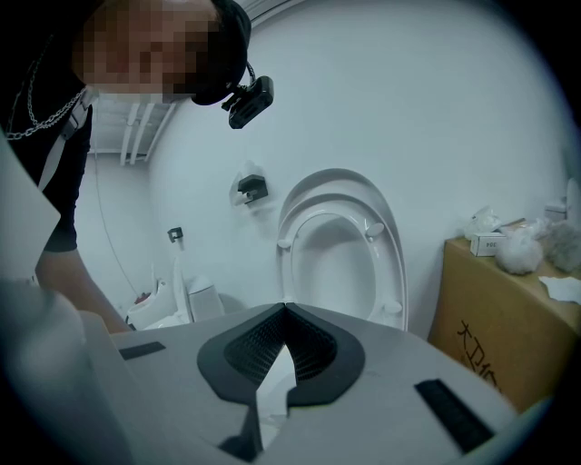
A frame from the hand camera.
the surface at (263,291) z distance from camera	0.77 m
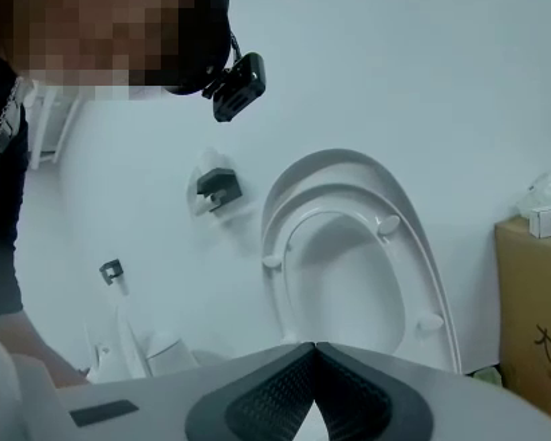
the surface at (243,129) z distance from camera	0.66 m
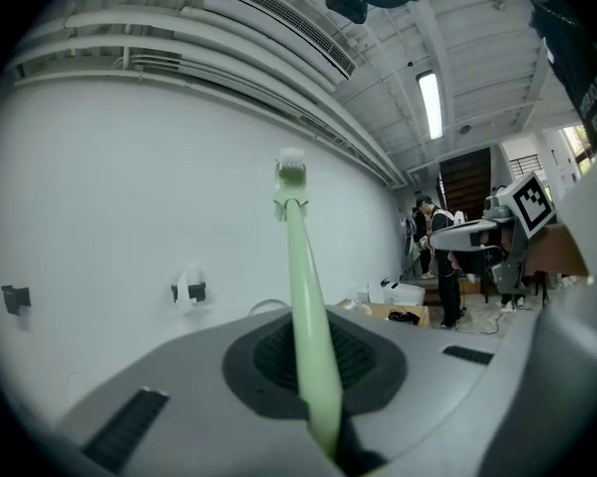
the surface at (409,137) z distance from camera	1.78 m
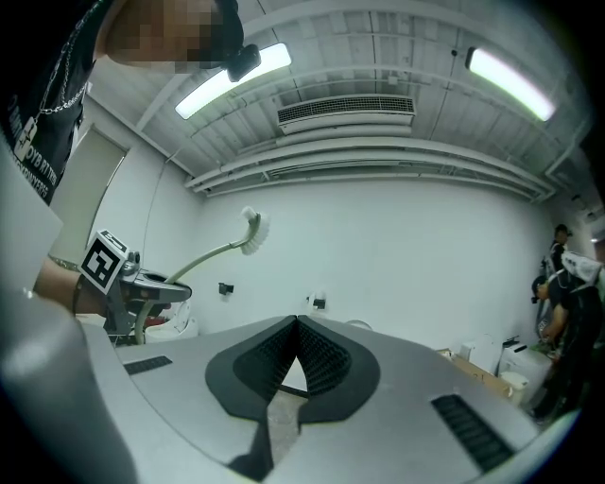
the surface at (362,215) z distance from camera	1.37 m
